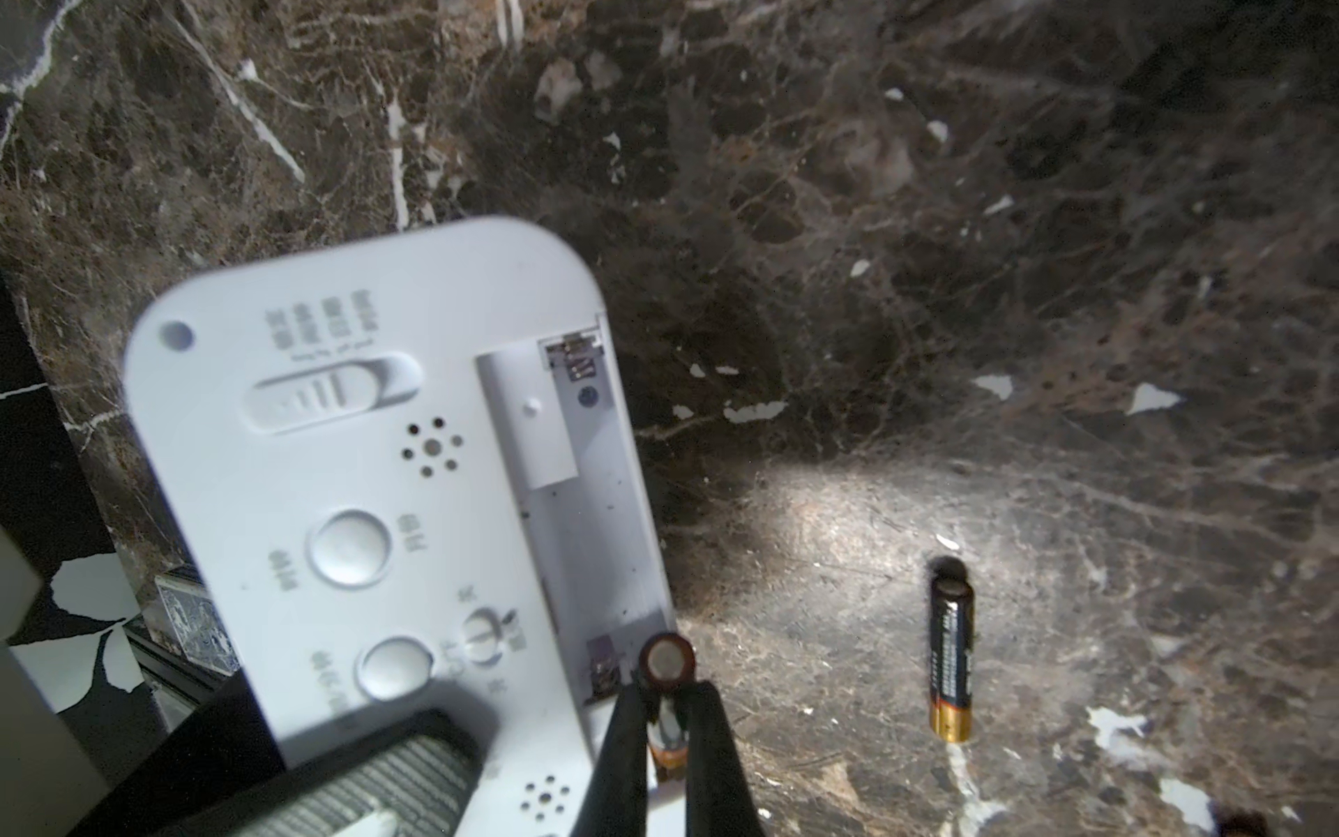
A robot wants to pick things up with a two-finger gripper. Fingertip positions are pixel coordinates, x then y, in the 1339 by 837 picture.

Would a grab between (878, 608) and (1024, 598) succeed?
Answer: Yes

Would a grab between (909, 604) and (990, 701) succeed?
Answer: No

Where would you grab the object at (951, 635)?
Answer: [[884, 642], [1021, 663]]

